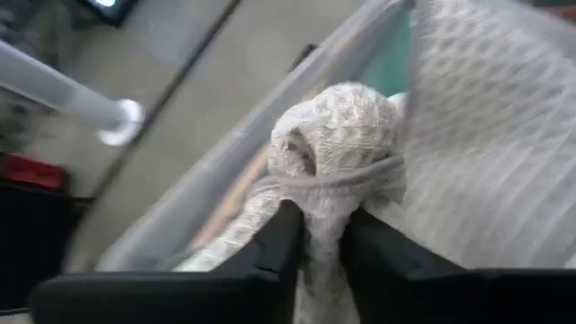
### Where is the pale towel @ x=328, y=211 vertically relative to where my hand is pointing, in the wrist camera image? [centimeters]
up 1.1 cm

